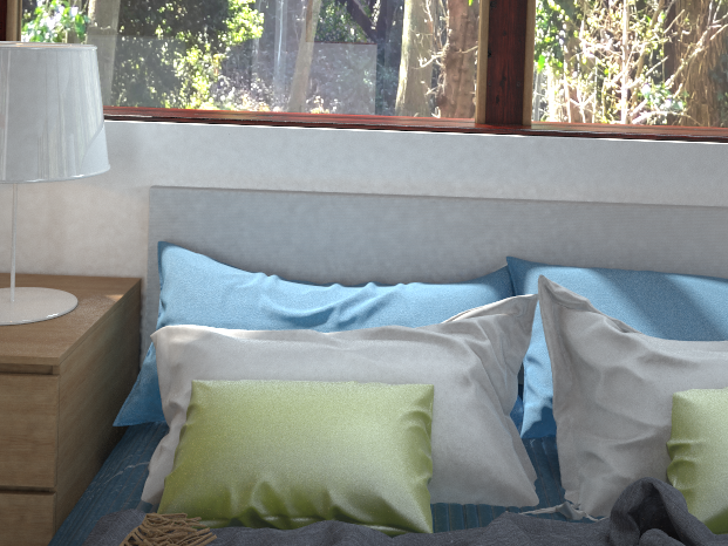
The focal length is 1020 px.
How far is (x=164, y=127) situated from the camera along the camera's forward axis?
2.59 metres

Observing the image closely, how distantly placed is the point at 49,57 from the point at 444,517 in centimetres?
120

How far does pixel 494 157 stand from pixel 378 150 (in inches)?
11.6

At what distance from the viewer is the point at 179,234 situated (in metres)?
2.62

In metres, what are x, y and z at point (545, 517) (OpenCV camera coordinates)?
(0.33, 0.43, 1.97)

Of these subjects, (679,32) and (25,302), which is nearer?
(25,302)

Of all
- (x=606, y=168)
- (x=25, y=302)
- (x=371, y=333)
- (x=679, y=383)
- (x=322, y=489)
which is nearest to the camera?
(x=322, y=489)

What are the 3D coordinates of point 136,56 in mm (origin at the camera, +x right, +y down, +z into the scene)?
(-607, -568, 2690)

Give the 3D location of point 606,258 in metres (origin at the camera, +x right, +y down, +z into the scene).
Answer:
(0.60, -0.04, 2.58)

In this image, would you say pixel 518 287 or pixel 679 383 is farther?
pixel 518 287

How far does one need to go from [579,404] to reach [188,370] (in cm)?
79

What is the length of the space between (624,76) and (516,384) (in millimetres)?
919

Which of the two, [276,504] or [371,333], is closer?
[276,504]

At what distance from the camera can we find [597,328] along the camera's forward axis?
214 cm

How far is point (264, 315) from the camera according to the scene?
2.35 m

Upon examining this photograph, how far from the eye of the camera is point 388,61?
8.74 feet

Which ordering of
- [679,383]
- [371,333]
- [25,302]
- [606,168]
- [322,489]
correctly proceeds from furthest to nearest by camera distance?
[606,168], [25,302], [371,333], [679,383], [322,489]

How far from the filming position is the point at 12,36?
2674 millimetres

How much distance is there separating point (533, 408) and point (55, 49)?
128 cm

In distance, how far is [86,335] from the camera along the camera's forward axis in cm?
224

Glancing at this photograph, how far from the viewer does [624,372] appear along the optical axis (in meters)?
2.07

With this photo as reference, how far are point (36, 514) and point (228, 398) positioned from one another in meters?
0.47

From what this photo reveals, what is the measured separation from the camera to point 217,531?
1.76 meters
